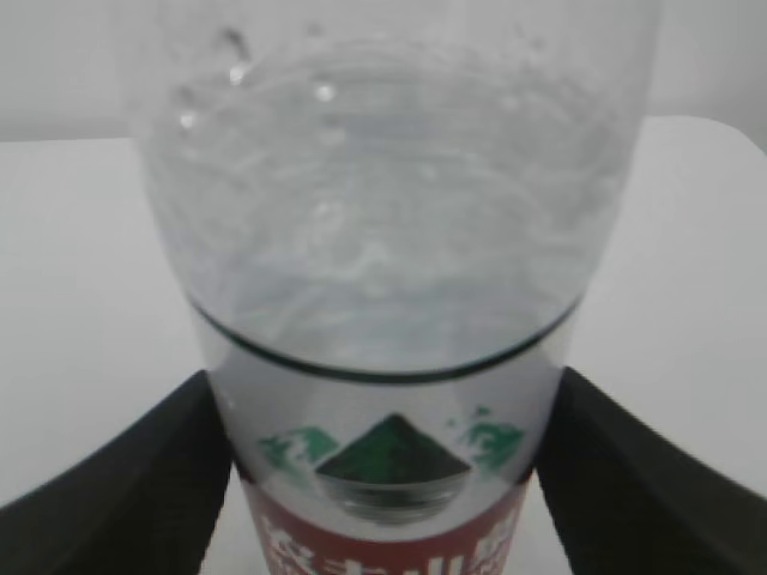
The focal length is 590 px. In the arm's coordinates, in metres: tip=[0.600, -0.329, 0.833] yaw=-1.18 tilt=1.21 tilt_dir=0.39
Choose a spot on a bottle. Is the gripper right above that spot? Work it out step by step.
Bottle: pixel (384, 504)
Where the gripper would land: (379, 535)
Offset right in the image ≈ 0.000 m
Offset up in the image ≈ -0.032 m (as if seen from straight overhead; perspective puts the point's pixel above the landing spot)
Image right, in the arm's axes = (cos(yaw), sin(yaw)) = (cos(-1.18), sin(-1.18)) = (0.381, -0.925)
Image up, in the arm's axes = (-sin(yaw), cos(yaw)) = (0.925, 0.381)
Move = offset right × image right + offset up × image up = 0.000 × (0.381, -0.925) + (-0.032) × (0.925, 0.381) = (-0.030, -0.012) m
New position = tip + move = (0.600, -0.329) + (-0.030, -0.012) = (0.570, -0.341) m
Length of the move = √((-0.030)² + (-0.012)²) = 0.032 m
Lined up (within 0.02 m)? 0.032 ≥ 0.02, so no
